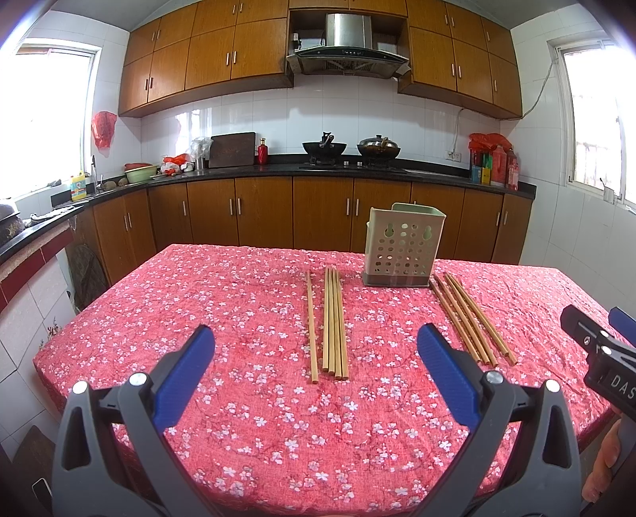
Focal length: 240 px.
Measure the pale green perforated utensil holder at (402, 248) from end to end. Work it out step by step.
True size ≈ 15.7 cm
Edge pixels: (399, 287), (408, 203)
Apparent size = √((408 - 399)² + (287 - 203)²) = 84 px
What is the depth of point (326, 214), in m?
1.548
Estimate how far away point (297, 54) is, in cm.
121.9
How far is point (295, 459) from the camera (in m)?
0.157
